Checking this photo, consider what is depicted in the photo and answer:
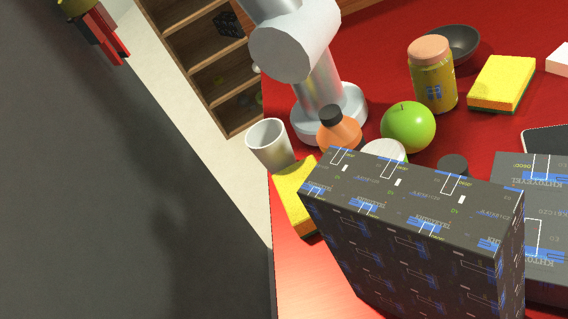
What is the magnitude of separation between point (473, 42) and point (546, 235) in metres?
0.40

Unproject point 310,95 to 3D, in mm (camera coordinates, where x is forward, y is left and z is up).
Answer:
(668, -40, 98)

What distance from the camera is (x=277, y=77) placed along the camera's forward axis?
25.33 inches

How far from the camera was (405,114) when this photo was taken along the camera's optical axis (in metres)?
0.59

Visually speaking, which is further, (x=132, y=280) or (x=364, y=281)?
(x=132, y=280)

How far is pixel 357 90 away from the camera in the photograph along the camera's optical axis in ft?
2.36

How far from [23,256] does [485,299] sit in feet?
1.83

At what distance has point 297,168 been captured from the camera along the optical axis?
2.128ft

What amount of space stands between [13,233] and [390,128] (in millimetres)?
524

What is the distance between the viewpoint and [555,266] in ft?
1.35

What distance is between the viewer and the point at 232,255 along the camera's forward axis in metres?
1.25

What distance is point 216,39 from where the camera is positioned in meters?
1.96

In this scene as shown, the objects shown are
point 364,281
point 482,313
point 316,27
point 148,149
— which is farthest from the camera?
point 148,149

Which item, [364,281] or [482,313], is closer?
[482,313]

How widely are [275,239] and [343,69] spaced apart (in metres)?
0.38

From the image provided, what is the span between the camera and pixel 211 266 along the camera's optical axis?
3.609ft

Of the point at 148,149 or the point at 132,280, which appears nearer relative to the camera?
the point at 132,280

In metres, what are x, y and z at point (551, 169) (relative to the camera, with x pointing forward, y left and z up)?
(0.480, -0.295, -0.012)

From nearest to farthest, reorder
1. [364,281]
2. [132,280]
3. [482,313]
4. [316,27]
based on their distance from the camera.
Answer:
1. [482,313]
2. [364,281]
3. [316,27]
4. [132,280]

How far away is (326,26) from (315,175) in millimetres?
300

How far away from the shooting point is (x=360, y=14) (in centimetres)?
94.8

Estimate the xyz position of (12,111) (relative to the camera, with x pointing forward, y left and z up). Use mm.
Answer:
(643, 401, 72)

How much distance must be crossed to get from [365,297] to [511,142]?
0.953 ft
